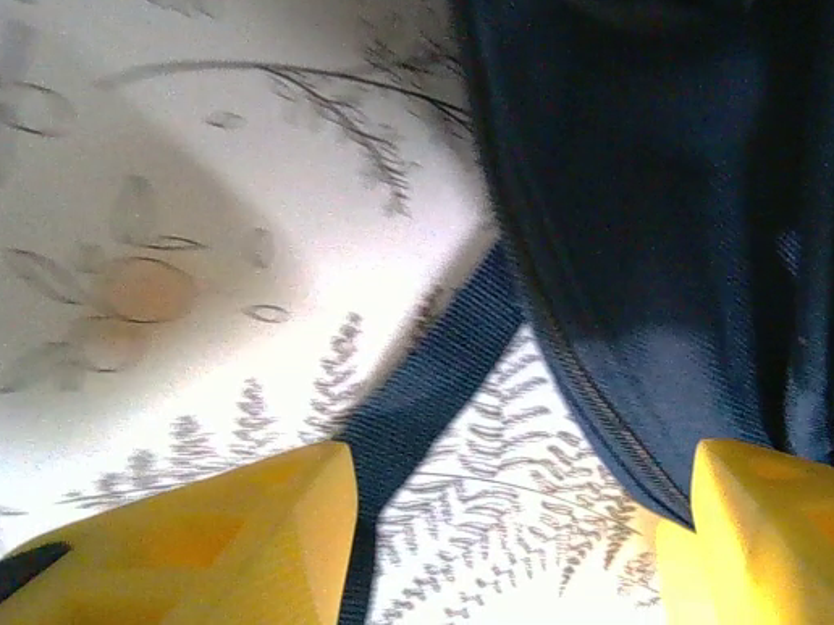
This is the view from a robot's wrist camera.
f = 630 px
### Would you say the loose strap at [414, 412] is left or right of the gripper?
Left

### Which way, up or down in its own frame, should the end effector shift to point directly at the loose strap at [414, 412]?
Down

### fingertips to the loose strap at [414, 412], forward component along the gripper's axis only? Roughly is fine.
37 mm

